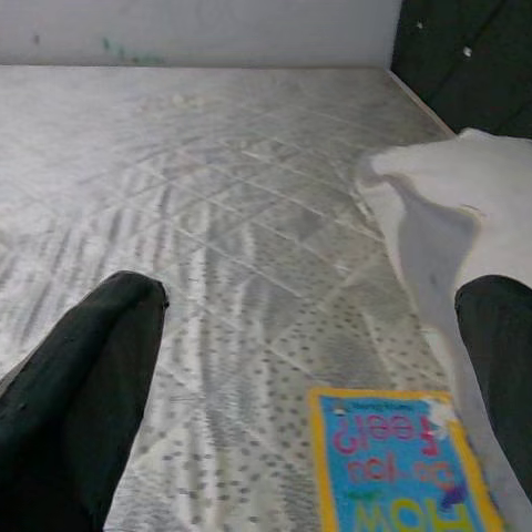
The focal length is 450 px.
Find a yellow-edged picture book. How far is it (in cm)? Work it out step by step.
Position in the image: (399, 466)
Edge pixels: (315, 459), (476, 459)
Apparent size = 476 − 315 = 161 px
Actual size ≈ 16.2 cm
Distance from the camera = focal length × actual size ÷ apparent size = 450 × 16.2 ÷ 161 = 45.3 cm
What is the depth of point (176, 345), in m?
0.539
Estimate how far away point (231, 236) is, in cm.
71.3
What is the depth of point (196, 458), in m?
0.433
